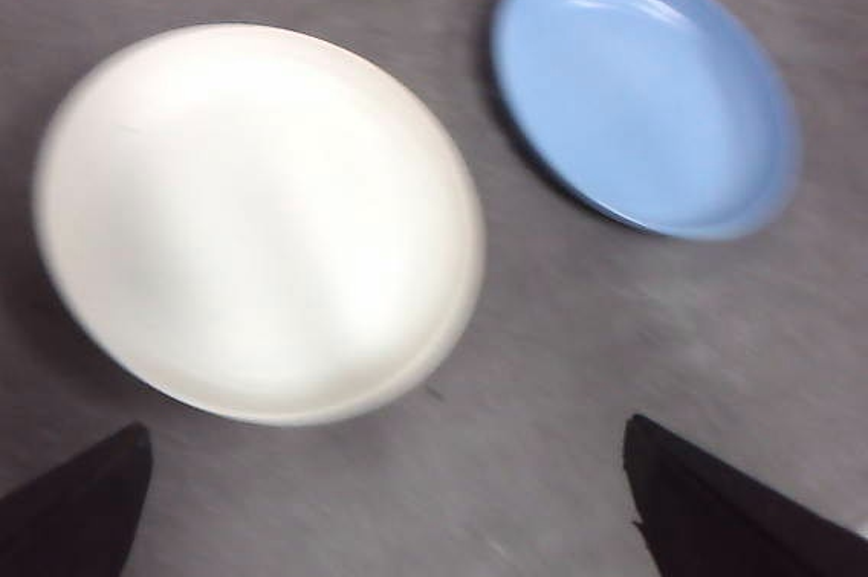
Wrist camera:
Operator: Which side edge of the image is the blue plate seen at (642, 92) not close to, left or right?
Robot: left
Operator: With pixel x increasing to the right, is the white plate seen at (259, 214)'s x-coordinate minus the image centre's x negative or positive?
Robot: negative
